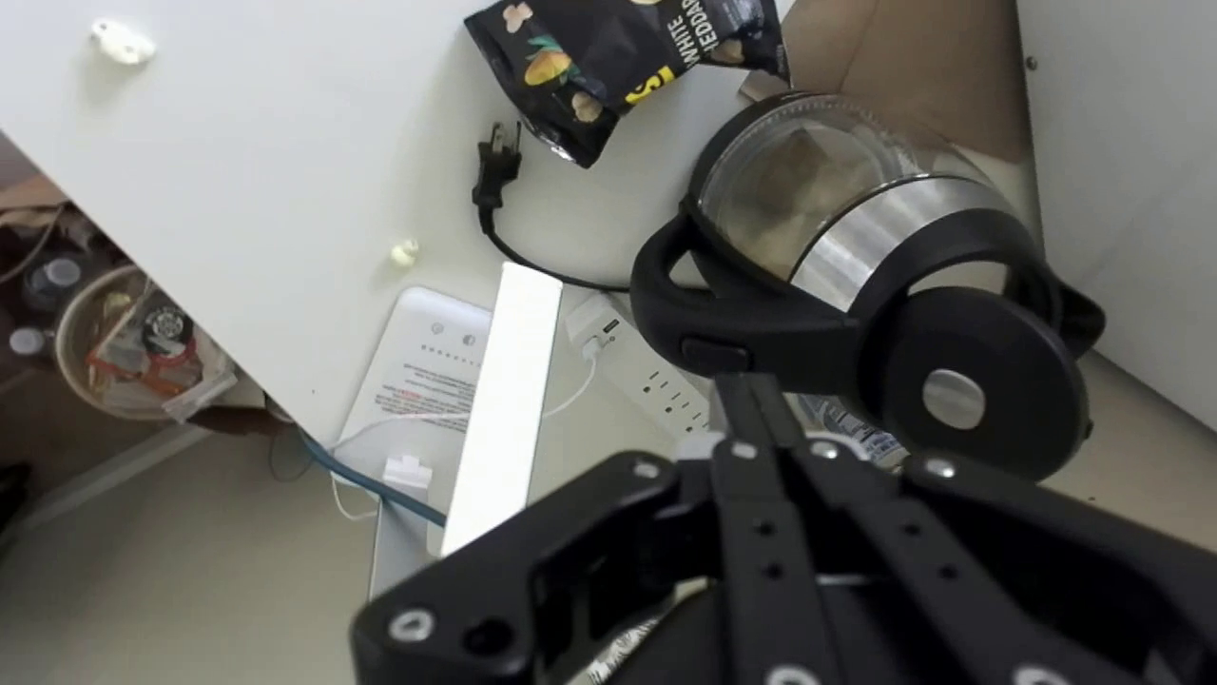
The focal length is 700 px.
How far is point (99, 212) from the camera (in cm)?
43.3
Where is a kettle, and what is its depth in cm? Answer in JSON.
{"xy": [885, 298], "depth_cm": 30.6}
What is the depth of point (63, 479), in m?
1.332
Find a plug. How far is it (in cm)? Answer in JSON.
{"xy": [500, 148], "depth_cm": 43.5}
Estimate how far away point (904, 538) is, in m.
0.095
